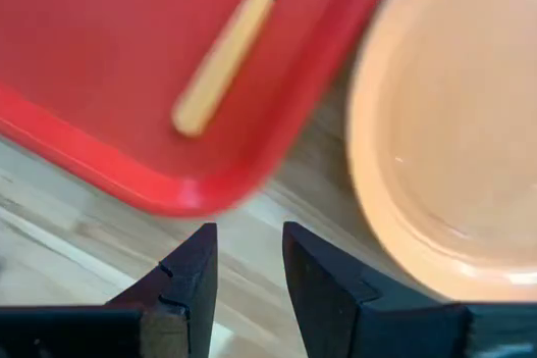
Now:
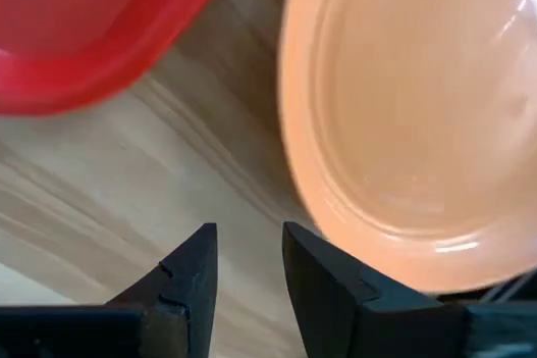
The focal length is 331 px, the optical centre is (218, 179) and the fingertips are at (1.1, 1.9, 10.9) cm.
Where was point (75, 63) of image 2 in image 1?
[223, 177]
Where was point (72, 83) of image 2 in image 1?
[224, 191]
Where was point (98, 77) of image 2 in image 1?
[239, 185]
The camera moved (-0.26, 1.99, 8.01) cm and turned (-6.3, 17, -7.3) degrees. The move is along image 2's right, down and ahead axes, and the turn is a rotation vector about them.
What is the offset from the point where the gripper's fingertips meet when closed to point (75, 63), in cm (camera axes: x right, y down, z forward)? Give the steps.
Same point in image 1: (223, 177)
Lens distortion: small
Without the rotation = (223, 177) rotated by (6.3, -17, 7.3) degrees = (125, 134)
Parallax in y = 134 - 63 = 71 px
Pixels from centre = 134 - 179 = -45 px
Depth = (focal length · move down - pixels from centre · move ahead) / parallax = (331 · 1.99 - (-45) · 8.01) / 71 = (658.69 - (-360.45)) / 71 = 1019.14 / 71 = 14.4 cm
Right of the camera = (x - centre x) · depth / focal length = (75 - 218) · 14.4 / 331 = -6.2 cm
Down from the camera = (y - centre y) · depth / focal length = (63 - 179) · 14.4 / 331 = -5.0 cm
Offset = (right, down, depth) - fingertips = (-6.2, -5.0, 14.4) - (1.1, 1.9, 10.9) = (-7.3, -6.9, 3.5) cm
Between the fingers? no
